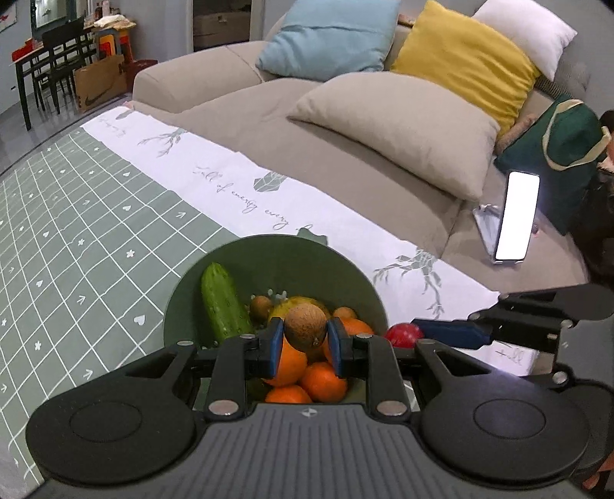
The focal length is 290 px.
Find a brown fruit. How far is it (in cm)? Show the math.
Location: (306, 332)
Endpoints: (305, 303), (305, 352)
Size in pixels = 352 − 303 = 49 px
Real size ≈ 2.6 cm
Depth = focal length × real size ÷ size in pixels = 290 × 2.6 ÷ 49 = 15.4 cm
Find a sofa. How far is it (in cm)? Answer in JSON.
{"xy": [345, 146], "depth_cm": 55.1}
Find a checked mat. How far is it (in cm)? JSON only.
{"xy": [77, 238], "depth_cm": 34.3}
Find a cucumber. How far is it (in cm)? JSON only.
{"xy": [223, 303], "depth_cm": 24.4}
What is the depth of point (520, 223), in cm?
37.2
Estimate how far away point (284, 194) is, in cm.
44.7
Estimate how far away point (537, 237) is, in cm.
45.7
